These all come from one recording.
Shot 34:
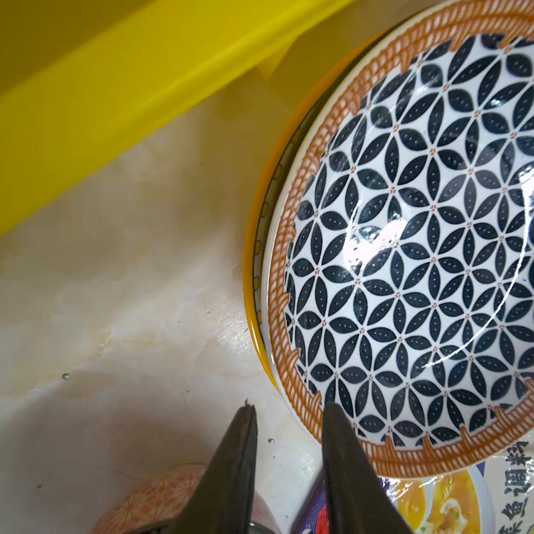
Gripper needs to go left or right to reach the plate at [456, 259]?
right
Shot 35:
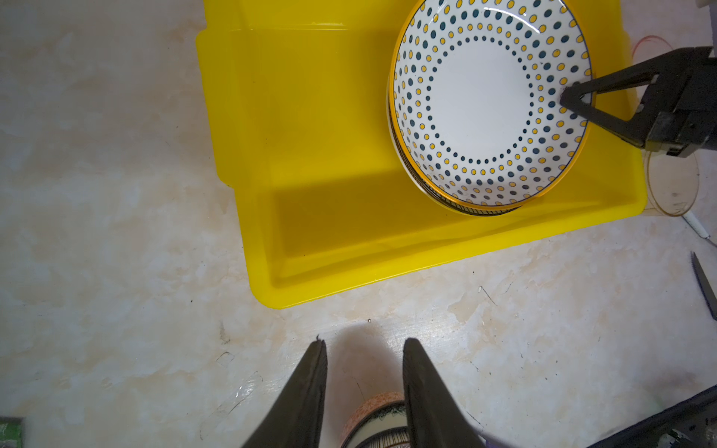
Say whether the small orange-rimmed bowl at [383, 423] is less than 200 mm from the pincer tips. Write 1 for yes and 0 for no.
1
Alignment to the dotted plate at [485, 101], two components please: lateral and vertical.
right by 133 mm / up by 69 mm
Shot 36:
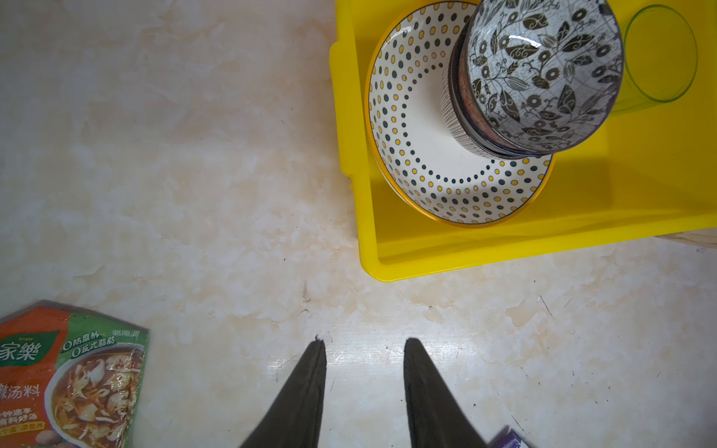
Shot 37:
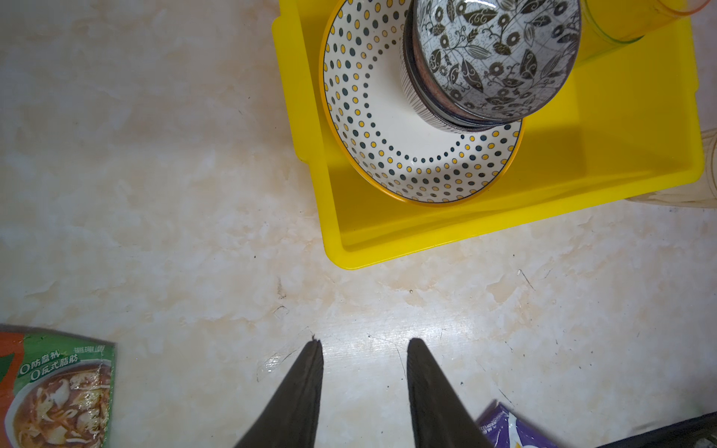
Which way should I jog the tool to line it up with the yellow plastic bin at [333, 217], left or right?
left
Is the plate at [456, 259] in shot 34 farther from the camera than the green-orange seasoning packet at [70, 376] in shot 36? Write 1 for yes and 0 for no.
0
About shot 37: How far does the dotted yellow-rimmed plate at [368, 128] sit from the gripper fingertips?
193 mm
